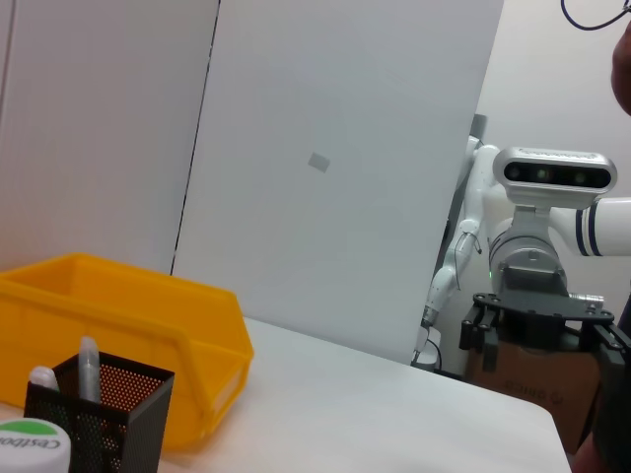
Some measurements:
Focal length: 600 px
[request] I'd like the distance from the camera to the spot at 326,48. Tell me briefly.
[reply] 34.1 inches from the camera.
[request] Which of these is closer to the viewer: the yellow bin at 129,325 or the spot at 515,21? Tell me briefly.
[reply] Looks like the yellow bin at 129,325.
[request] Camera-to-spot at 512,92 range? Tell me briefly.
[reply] 103.9 inches.
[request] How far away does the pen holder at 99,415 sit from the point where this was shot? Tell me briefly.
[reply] Maybe 14.7 inches.
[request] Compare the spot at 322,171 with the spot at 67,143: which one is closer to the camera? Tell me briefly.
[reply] Looks like the spot at 67,143.
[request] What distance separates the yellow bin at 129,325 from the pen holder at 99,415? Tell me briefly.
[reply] Roughly 5.4 inches in a straight line.
